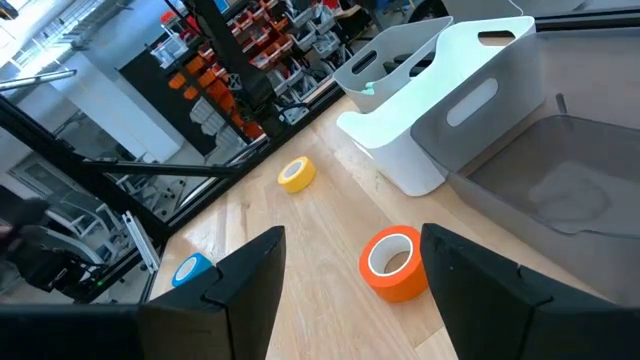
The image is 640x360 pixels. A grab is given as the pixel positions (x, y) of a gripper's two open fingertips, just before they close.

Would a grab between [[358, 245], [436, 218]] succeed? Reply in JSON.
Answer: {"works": false, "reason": "slips"}

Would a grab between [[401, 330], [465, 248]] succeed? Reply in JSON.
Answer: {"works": false, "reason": "slips"}

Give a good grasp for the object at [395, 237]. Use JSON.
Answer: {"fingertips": [[364, 295], [435, 235]]}

